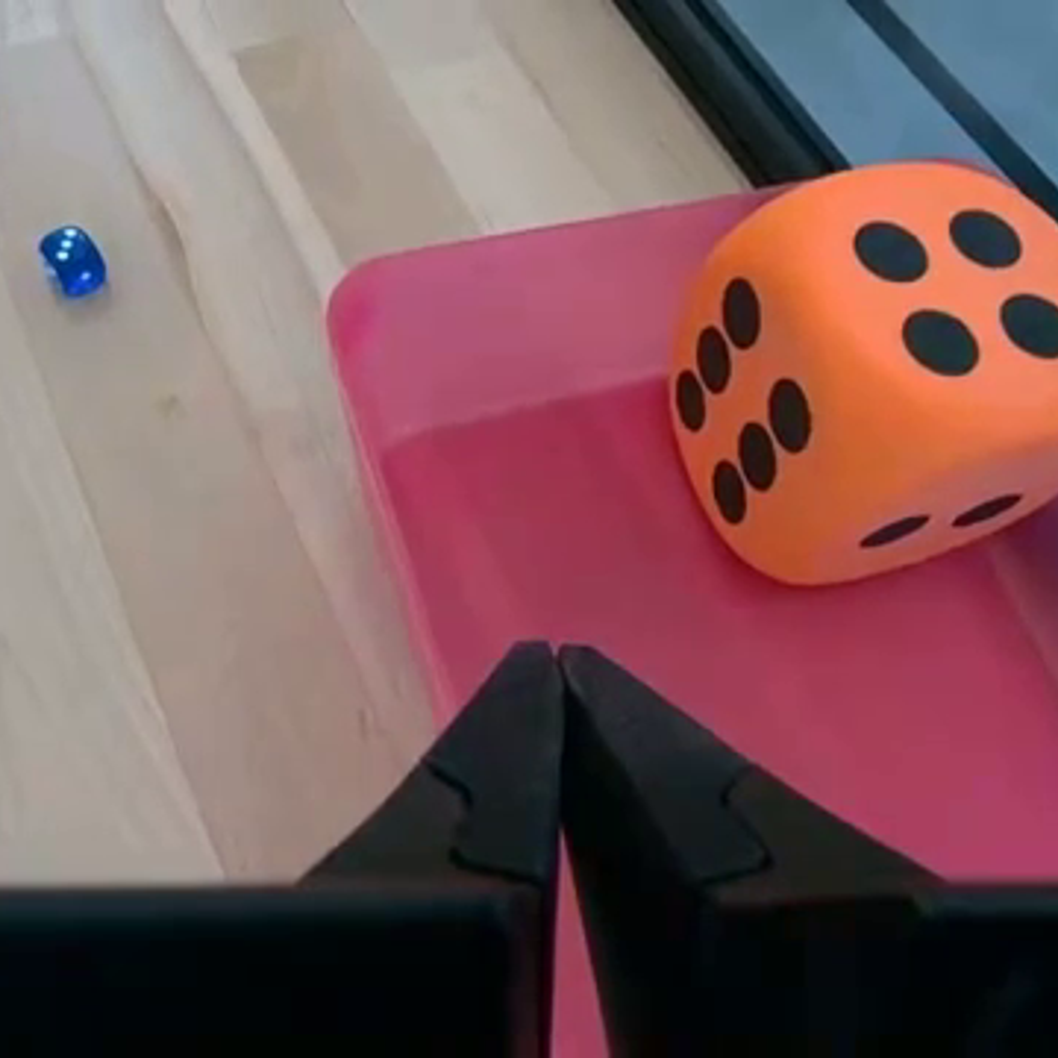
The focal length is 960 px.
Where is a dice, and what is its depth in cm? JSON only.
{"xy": [900, 386], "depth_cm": 20.0}
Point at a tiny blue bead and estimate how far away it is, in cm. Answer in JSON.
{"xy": [72, 254], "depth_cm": 26.8}
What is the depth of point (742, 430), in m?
0.236
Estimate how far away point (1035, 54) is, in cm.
177.8
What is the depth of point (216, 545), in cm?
25.0
